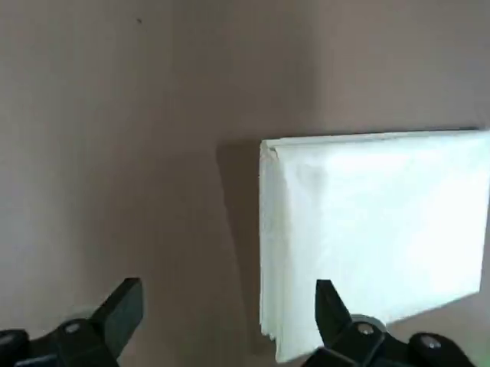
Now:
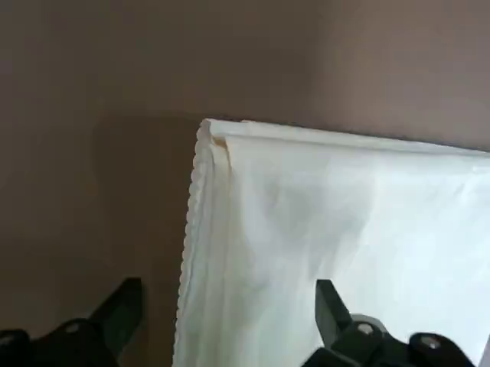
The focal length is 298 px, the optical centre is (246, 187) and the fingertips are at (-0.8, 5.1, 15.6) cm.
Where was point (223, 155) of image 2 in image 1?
[275, 157]
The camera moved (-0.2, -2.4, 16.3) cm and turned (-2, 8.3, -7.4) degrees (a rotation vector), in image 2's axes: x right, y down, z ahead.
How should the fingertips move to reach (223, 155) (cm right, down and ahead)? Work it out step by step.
In image 1: (275, 157)
Lens distortion: small, but the shift is too small to rely on once the turn is undone
Depth by eye ≈ 14.1 cm
Right of the camera = (x - centre x) * depth / focal length = (223 - 246) * 14.1 / 298 = -1.1 cm
Down from the camera = (y - centre y) * depth / focal length = (155 - 187) * 14.1 / 298 = -1.5 cm
Offset = (right, down, depth) - fingertips = (-1.1, -1.5, 14.1) - (-0.8, 5.1, 15.6) = (-0.3, -6.6, -1.5) cm
Between the fingers? no
